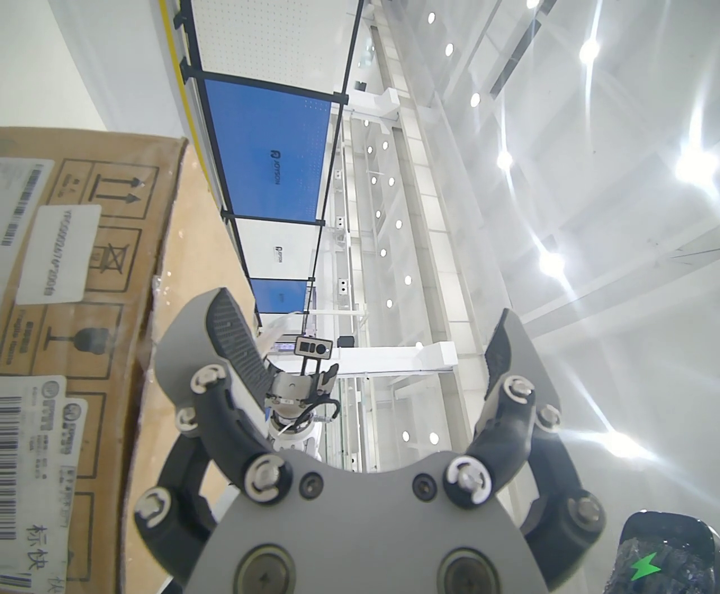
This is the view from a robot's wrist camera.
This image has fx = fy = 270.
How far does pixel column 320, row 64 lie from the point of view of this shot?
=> 177.0 cm
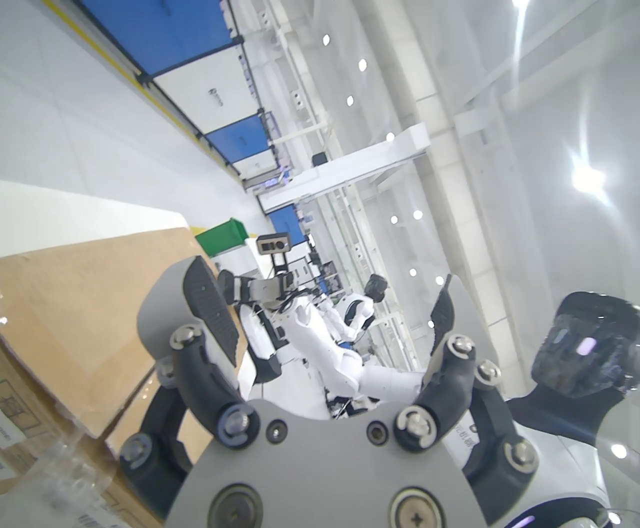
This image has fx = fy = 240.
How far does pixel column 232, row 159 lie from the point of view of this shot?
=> 454.4 cm
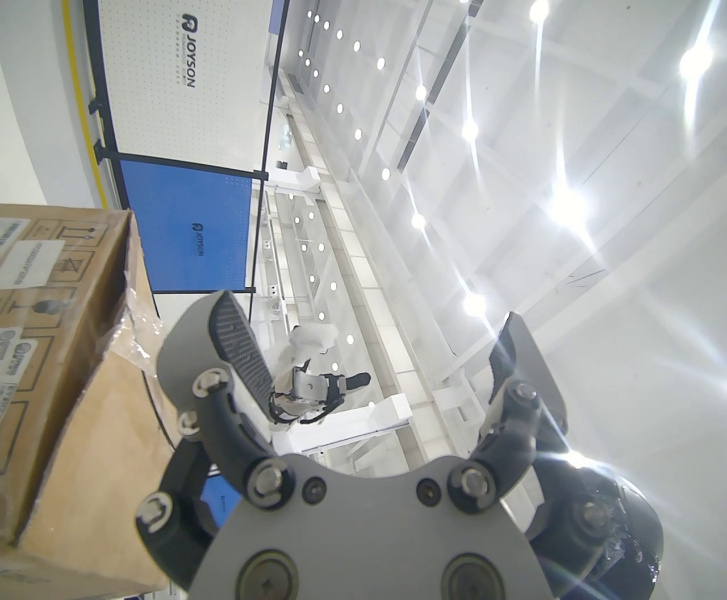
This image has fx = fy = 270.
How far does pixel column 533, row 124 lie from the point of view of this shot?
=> 400.0 cm
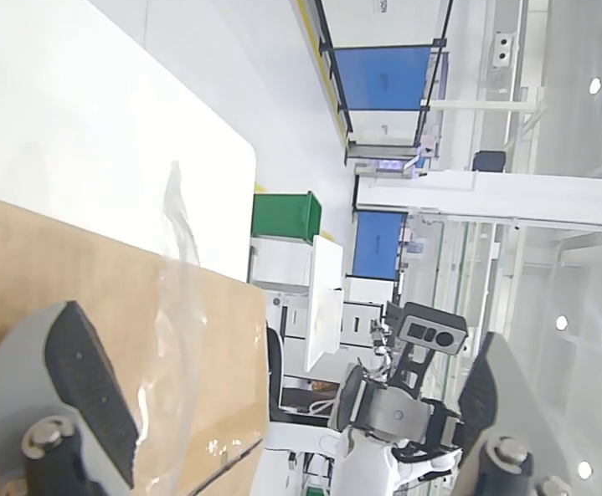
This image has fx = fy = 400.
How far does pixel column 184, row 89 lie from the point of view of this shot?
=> 49.1 cm
